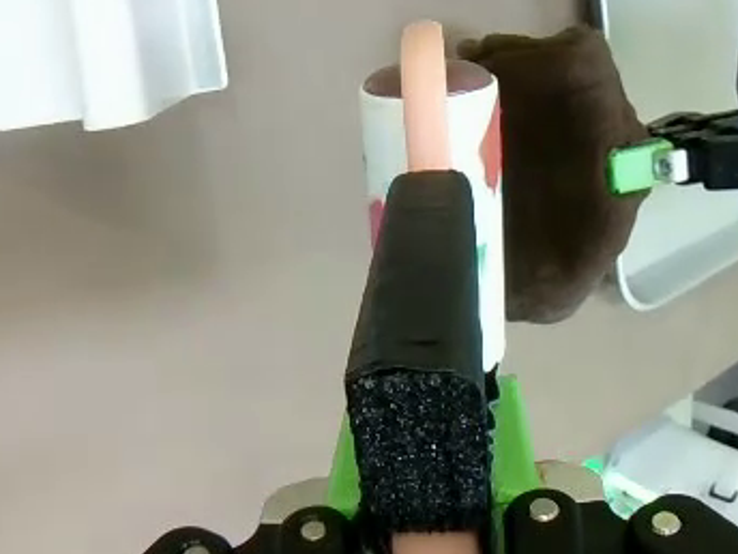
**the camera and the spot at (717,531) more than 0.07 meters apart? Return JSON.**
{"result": true}

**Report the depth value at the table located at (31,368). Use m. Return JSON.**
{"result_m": 0.361}

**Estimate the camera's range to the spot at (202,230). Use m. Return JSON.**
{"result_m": 0.402}

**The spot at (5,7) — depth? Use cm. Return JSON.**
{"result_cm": 28.6}

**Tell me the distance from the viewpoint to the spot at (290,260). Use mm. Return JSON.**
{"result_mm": 437}

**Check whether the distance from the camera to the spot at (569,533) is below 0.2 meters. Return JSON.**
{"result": true}

